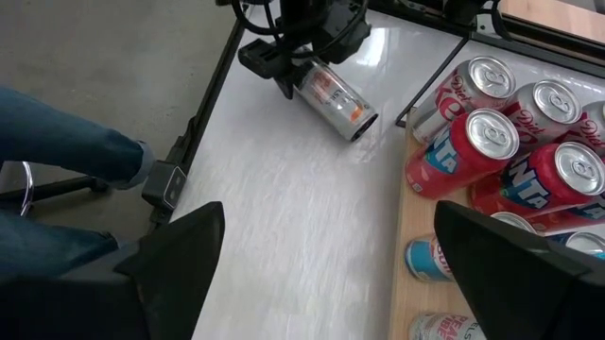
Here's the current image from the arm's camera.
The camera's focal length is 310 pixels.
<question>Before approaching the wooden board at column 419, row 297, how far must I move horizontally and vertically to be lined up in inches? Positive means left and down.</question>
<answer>-4.8, 7.7</answer>
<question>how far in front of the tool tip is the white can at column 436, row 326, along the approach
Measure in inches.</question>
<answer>4.8</answer>
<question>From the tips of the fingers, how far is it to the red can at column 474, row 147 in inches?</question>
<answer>8.9</answer>
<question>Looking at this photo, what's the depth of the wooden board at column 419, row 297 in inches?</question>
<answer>13.3</answer>
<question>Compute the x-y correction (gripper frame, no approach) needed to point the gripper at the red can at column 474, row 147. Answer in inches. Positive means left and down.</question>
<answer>-5.8, 0.9</answer>
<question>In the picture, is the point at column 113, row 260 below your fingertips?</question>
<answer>yes</answer>
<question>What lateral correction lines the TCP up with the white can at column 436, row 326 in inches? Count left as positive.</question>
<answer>-4.7</answer>
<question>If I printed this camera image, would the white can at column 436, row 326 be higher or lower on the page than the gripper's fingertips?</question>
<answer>lower</answer>
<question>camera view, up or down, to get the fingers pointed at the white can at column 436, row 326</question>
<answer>down</answer>
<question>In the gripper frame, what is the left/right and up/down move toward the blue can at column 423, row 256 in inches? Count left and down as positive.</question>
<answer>-4.5, 5.3</answer>
